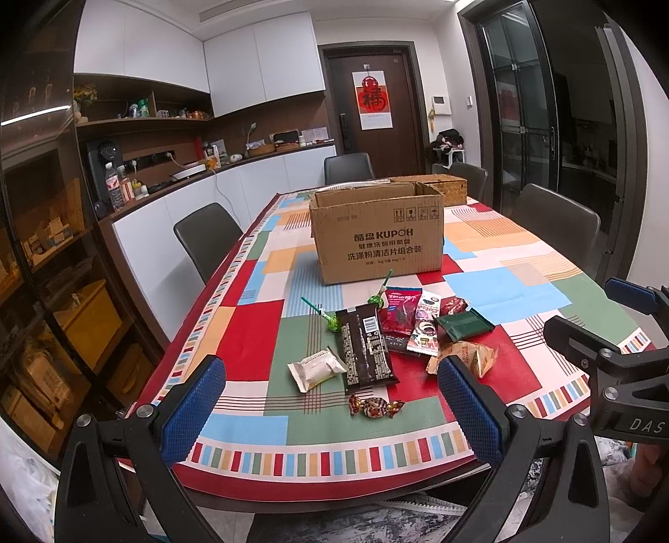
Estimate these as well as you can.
The additional distance from the camera to the surface at x=468, y=259, beyond the surface at x=460, y=343, is 212 mm.
The surface at x=471, y=339 has a depth from the camera of 307 mm.
The vector from the surface at x=471, y=339 to the surface at x=236, y=102 has a length of 2404 mm.
The Euclidean distance from the surface at x=424, y=124 to the surface at x=468, y=259 measures 2346 mm.
In camera coordinates, the surface at x=472, y=315 has a depth of 329 mm.
The camera sees the surface at x=403, y=83 at a depth of 2015 mm.
Relative to the camera, the surface at x=424, y=124 sits at a depth of 2114 mm.
